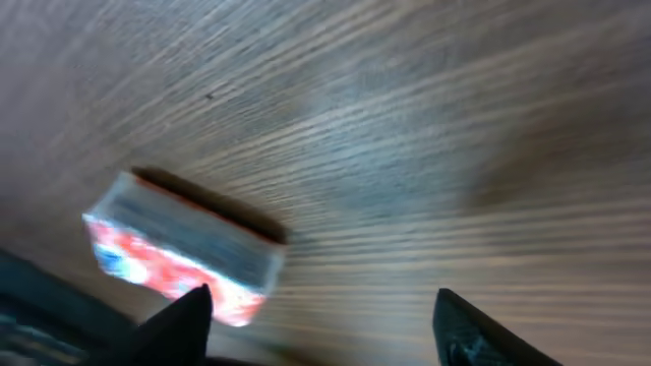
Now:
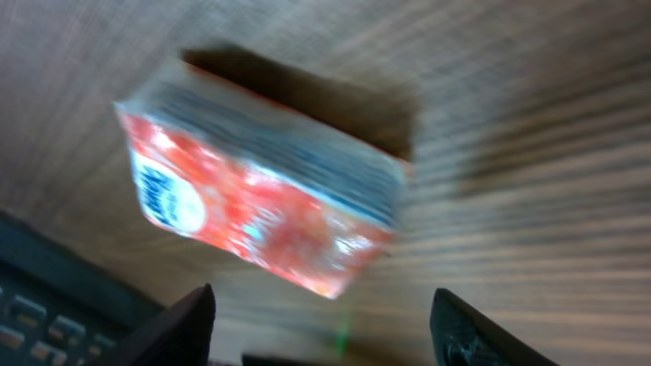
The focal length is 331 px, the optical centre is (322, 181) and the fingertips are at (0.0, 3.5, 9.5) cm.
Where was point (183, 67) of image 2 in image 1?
[132, 181]
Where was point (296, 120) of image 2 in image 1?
[207, 218]
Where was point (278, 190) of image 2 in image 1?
[191, 269]
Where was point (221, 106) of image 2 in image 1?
[156, 212]
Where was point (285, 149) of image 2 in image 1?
[196, 244]
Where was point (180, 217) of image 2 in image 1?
[129, 275]
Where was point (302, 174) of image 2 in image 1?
[206, 260]
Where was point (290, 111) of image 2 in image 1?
[204, 210]
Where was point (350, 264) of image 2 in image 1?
[243, 311]
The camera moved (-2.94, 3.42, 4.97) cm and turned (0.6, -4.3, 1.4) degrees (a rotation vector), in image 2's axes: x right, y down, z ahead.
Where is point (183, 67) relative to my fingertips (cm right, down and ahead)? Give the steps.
Same point in image 1: (132, 181)
Lens distortion: small
Corrected for the turn = (132, 181) rotated by (-0.6, 4.3, -1.4) degrees = (164, 189)
Parallax in y = 189 - 67 = 122 px
Pixels from centre = 189 - 181 = 8 px
Depth = (focal length · move down - pixels from centre · move ahead) / parallax = (331 · 3.42 - 8 · 4.97) / 122 = (1132.02 - 39.76) / 122 = 1092.26 / 122 = 9.0 cm
Right of the camera = (x - centre x) · depth / focal length = (183 - 322) · 9.0 / 331 = -3.8 cm
Down from the camera = (y - centre y) · depth / focal length = (67 - 181) · 9.0 / 331 = -3.1 cm
From the fingertips = (right, down, depth) - fingertips = (-3.8, -3.1, 9.0) - (0.0, 3.5, 9.5) = (-3.8, -6.6, -0.5) cm
Between the fingers? no
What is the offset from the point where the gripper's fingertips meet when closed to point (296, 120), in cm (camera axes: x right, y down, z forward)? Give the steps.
Same point in image 1: (207, 218)
Lens distortion: small
Corrected for the turn = (207, 218) rotated by (-0.6, 4.3, -1.4) degrees = (235, 223)
Parallax in y = 223 - 120 = 103 px
Pixels from centre = 223 - 181 = 42 px
Depth = (focal length · move down - pixels from centre · move ahead) / parallax = (331 · 3.42 - 42 · 4.97) / 103 = (1132.02 - 208.74) / 103 = 923.28 / 103 = 9.0 cm
Right of the camera = (x - centre x) · depth / focal length = (296 - 322) · 9.0 / 331 = -0.7 cm
Down from the camera = (y - centre y) · depth / focal length = (120 - 181) · 9.0 / 331 = -1.7 cm
From the fingertips = (right, down, depth) - fingertips = (-0.7, -1.7, 9.0) - (0.0, 3.5, 9.5) = (-0.7, -5.2, -0.5) cm
Between the fingers? no
